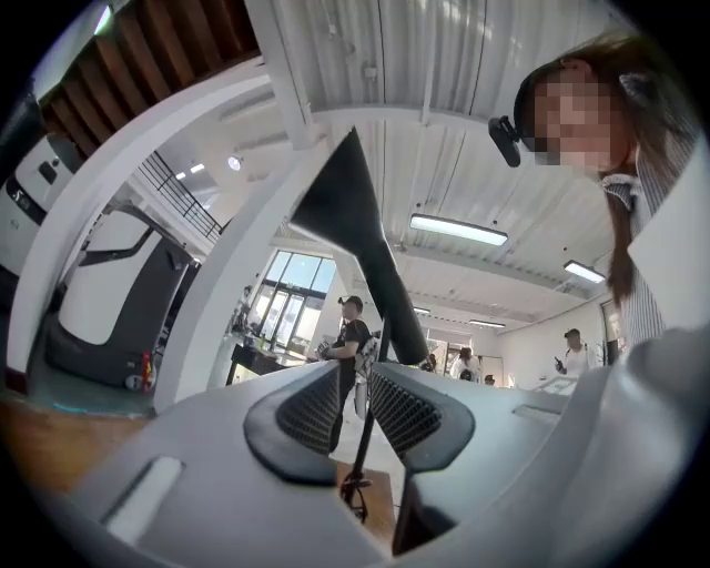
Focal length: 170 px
how far is the point at <225, 204> from the point at <445, 252> in real life
Give it in feet.
26.3 ft

How far does the point at <281, 259> lie from the point of view of this shot? Give it in feet.
24.8 ft

Depth estimate for the point at <445, 252>, please. Give it in feet.
8.5 ft

Is the point at <225, 204> nearer the camera than the point at <408, 244> is?
No

